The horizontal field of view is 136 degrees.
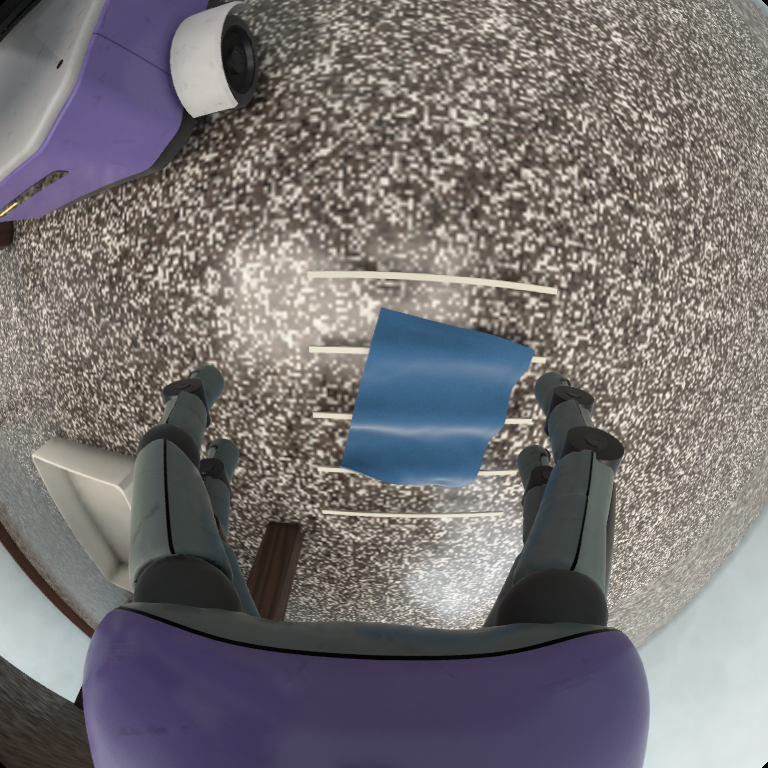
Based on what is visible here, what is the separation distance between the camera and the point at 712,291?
0.345 m

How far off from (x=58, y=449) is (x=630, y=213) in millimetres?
1140

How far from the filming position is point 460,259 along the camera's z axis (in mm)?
360

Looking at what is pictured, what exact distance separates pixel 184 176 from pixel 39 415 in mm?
702

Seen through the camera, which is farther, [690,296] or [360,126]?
[690,296]

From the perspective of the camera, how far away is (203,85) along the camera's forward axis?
0.594 feet

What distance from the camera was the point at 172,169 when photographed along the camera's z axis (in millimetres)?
305

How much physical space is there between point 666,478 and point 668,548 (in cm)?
39.7

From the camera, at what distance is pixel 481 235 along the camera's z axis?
347 millimetres

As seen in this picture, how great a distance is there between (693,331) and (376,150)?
580 mm

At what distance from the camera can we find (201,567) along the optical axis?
4.0 cm

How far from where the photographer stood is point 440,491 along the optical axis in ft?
1.631

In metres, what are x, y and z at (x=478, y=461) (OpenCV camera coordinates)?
(0.137, 0.112, 0.447)

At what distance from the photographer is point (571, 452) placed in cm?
7.2

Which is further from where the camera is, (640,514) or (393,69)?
(640,514)

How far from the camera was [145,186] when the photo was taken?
311 millimetres

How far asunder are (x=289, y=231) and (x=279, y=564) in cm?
48.4

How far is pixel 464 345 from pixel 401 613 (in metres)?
0.685

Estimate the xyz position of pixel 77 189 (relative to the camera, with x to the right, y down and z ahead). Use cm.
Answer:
(-35.6, -22.6, 20.5)

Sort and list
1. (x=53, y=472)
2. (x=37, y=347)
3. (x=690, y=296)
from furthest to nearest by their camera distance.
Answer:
(x=53, y=472), (x=37, y=347), (x=690, y=296)

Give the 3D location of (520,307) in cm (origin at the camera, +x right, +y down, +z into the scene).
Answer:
(17.3, -9.7, 38.0)

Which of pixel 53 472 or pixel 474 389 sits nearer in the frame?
pixel 474 389

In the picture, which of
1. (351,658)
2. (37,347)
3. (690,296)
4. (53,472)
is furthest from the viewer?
(53,472)
